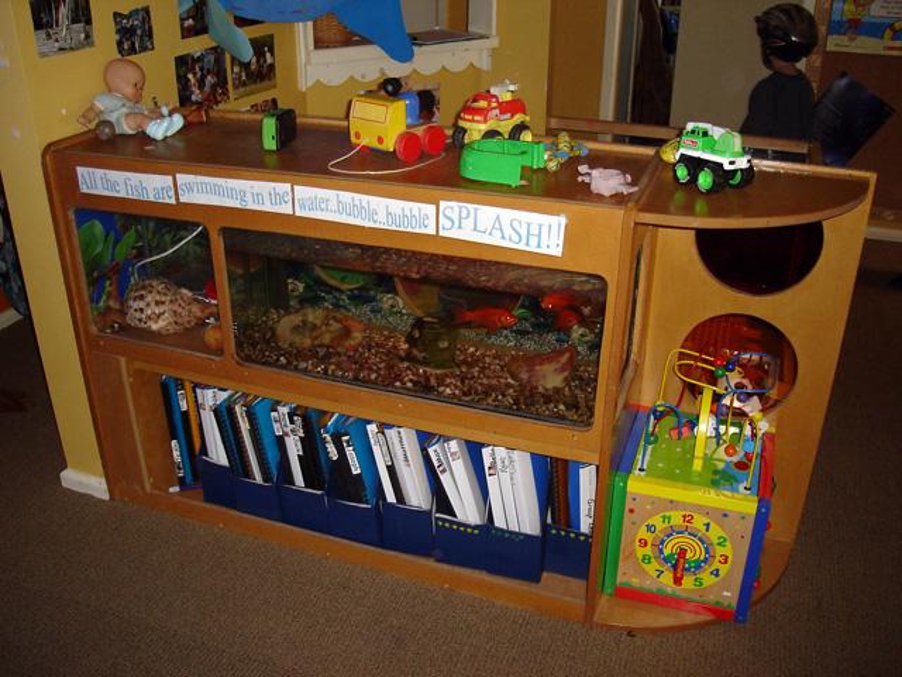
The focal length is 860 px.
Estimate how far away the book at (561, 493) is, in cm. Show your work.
Opposite edges: (559, 458), (561, 528)
Real size ≈ 14.3 cm
Size in the image = √((561 - 559)² + (528 - 458)²) = 70 px
Depth = focal length · real size / size in the image = 860 · 14.3 / 70 = 175.7 cm
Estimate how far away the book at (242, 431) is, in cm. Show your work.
Opposite edges: (238, 392), (247, 478)
Real size ≈ 19.7 cm
Size in the image = √((247 - 238)² + (478 - 392)²) = 86 px
Depth = focal length · real size / size in the image = 860 · 19.7 / 86 = 197.0 cm
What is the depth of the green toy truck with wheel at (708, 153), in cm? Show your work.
Opposite edges: (673, 162), (752, 163)
Real size ≈ 13.7 cm
Size in the image = √((752 - 673)² + (163 - 162)²) = 79 px
Depth = focal length · real size / size in the image = 860 · 13.7 / 79 = 149.1 cm
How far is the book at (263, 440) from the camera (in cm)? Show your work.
Opposite edges: (258, 397), (270, 483)
Real size ≈ 19.4 cm
Size in the image = √((270 - 258)² + (483 - 397)²) = 87 px
Depth = focal length · real size / size in the image = 860 · 19.4 / 87 = 191.8 cm
